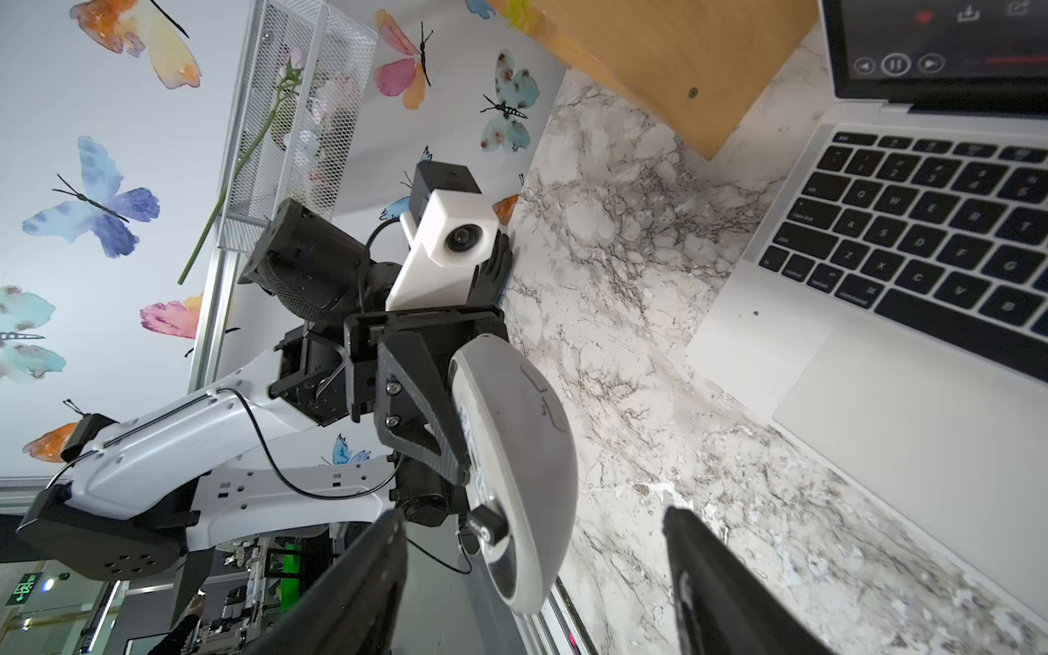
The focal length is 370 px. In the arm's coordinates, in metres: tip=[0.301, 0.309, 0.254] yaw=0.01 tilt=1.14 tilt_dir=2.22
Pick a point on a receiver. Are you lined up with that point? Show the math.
Receiver: at (484, 524)
Going straight down, the gripper lands at: (840, 500)
Gap right in the picture ≈ -0.037 m
Gap up in the picture ≈ -0.001 m
Picture right, in the arm's axes = (cos(yaw), sin(yaw)) = (cos(0.01), sin(0.01)) = (1.000, 0.010)
Picture up, in the arm's axes = (-sin(yaw), cos(yaw)) = (-0.010, 1.000)
Move = gap right × picture right + gap up × picture up = -0.037 × (1.000, 0.010) + (-0.001) × (-0.010, 1.000) = (-0.037, -0.001) m
Goal = tip + move = (0.301, 0.309) + (-0.037, -0.001) = (0.264, 0.308) m
Length of the move = √((-0.037)² + (-0.001)²) = 0.037 m
Lined up (within 0.02 m)? 0.037 ≥ 0.02, so no
